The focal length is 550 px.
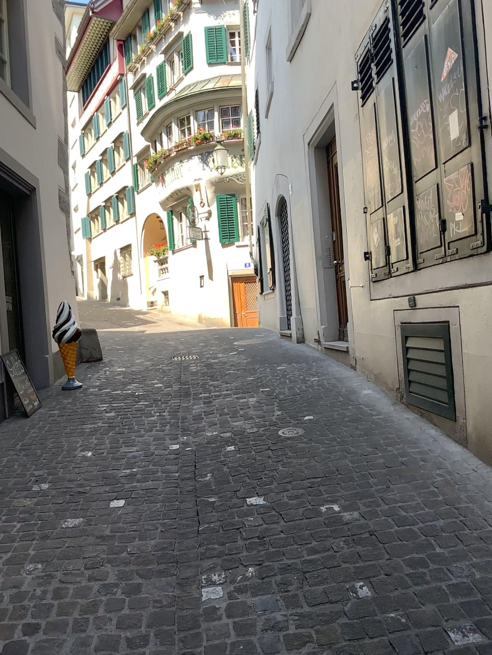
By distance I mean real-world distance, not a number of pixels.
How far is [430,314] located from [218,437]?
173cm

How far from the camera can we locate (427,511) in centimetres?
263

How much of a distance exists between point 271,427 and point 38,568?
6.73 feet

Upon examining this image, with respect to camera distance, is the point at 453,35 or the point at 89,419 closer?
the point at 453,35

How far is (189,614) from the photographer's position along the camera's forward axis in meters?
2.06

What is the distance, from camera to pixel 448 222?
10.7 ft

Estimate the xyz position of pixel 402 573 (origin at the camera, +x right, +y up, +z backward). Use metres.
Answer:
(0.62, -0.99, -2.18)

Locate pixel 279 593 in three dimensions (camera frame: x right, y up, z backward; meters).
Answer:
(0.13, -1.05, -2.13)

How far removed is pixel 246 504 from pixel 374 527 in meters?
0.69

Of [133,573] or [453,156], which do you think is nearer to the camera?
[133,573]

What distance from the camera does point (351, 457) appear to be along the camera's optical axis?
338cm

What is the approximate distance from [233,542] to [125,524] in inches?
23.7

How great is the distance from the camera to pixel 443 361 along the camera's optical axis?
362 centimetres

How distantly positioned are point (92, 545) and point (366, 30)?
4.30m

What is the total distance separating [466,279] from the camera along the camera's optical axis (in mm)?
3166

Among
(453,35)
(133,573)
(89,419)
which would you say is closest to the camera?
(133,573)

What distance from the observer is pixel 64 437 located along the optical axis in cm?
415

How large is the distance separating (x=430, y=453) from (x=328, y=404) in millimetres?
1325

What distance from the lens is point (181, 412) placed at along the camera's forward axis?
184 inches

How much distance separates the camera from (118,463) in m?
3.61

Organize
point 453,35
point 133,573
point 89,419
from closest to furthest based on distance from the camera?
point 133,573 → point 453,35 → point 89,419

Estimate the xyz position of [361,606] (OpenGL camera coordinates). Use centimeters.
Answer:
(42, -103, -201)
